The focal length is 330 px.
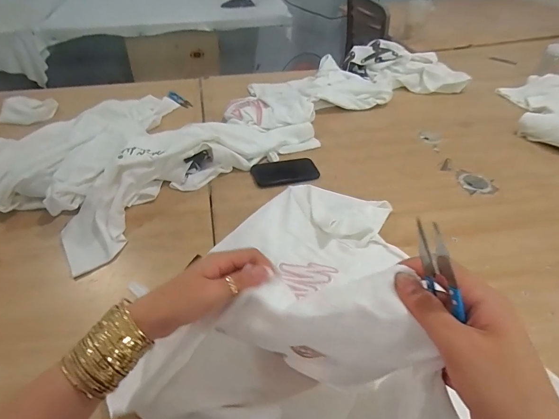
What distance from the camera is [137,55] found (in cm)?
180.7

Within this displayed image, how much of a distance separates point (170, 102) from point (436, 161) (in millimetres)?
759

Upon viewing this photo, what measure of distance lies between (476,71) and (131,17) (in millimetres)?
1643

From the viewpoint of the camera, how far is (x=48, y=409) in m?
0.23

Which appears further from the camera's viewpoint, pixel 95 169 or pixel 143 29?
pixel 143 29

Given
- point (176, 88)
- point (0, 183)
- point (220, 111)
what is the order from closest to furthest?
point (0, 183) < point (220, 111) < point (176, 88)

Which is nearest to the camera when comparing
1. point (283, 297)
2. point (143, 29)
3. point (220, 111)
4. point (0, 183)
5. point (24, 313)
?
point (283, 297)

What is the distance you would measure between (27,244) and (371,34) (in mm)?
1846

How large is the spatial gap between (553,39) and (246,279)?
6.200 feet

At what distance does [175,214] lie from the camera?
2.196ft

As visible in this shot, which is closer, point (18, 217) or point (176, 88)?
point (18, 217)

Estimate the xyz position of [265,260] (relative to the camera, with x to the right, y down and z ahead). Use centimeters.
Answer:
(-1.5, 5.0, 32.1)

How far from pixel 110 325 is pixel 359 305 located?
8.19 inches

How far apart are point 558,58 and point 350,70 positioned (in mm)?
757

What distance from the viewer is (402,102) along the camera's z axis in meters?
1.06

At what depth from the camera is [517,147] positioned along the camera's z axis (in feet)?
2.96

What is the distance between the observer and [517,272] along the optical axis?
2.043 ft

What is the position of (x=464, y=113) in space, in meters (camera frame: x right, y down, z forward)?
(0.529, -0.279, 1.013)

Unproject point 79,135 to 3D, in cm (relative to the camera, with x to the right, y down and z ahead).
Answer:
(-45.8, -16.8, 69.7)

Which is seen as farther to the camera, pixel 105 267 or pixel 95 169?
pixel 95 169

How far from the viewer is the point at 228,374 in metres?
0.43

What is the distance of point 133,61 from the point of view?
182.1cm

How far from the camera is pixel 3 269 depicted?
55.3cm
